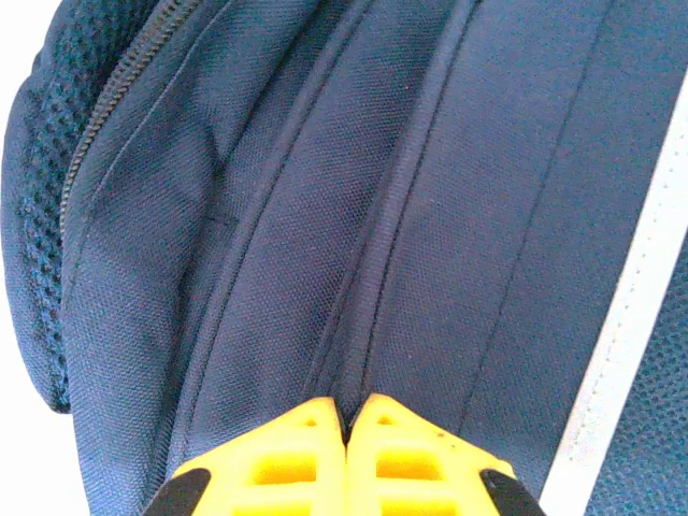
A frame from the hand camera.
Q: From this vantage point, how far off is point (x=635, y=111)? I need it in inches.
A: 4.1 in.
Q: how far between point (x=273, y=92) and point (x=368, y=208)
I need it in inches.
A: 1.6 in.
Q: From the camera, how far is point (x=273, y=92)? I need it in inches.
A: 4.3 in.
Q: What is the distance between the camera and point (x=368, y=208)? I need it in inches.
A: 4.2 in.
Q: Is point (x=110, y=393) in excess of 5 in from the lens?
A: No.
